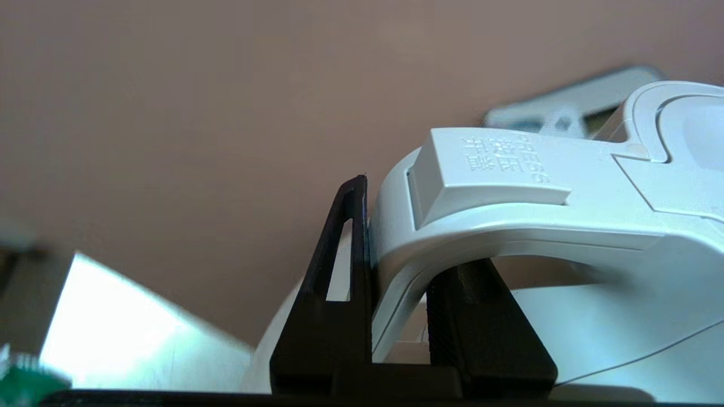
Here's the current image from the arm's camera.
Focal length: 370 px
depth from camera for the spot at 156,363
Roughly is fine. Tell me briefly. Its depth is about 1.4 m.
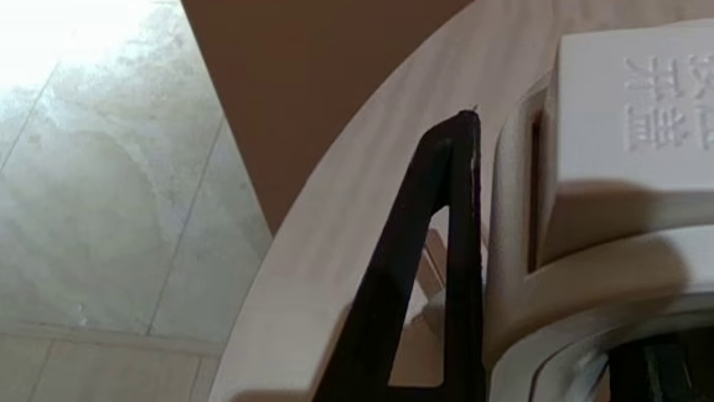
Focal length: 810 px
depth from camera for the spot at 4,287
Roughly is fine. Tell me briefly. Its depth is about 1.3 m.
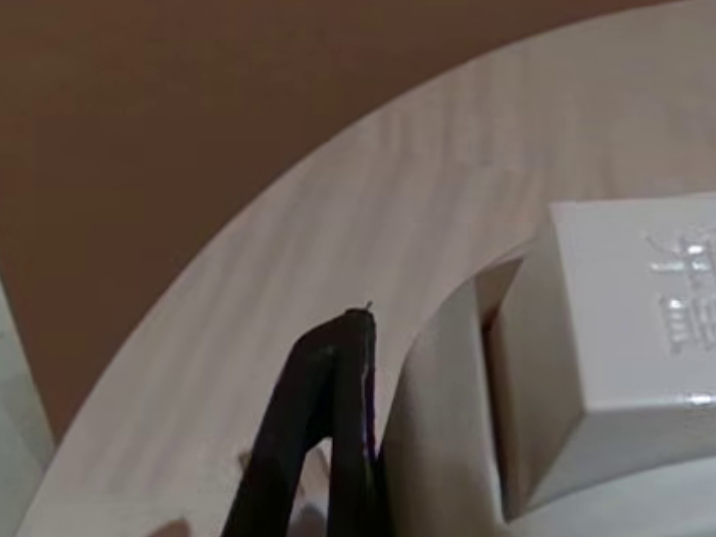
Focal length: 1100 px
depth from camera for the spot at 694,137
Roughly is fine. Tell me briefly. Its depth is about 0.5 m.
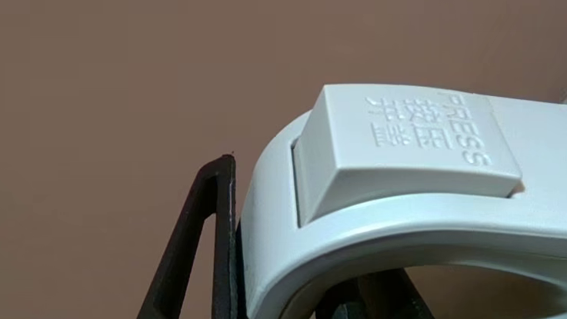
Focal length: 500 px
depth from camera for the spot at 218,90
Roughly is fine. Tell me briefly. Its depth is about 0.5 m.
